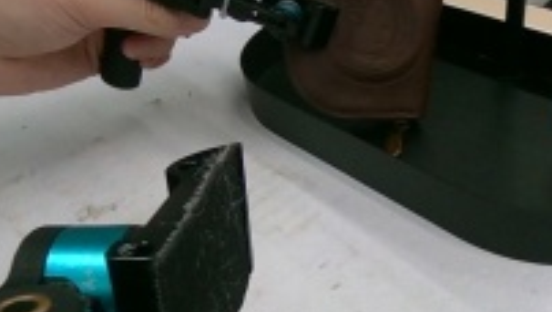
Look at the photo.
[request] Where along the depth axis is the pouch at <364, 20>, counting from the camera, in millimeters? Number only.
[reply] 315
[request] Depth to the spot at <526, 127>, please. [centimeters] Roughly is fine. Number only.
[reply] 33
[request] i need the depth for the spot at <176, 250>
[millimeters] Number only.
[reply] 81
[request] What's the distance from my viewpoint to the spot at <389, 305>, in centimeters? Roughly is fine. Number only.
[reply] 24
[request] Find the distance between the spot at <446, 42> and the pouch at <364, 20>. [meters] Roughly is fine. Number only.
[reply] 0.12
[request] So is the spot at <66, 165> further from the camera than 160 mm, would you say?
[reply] Yes.
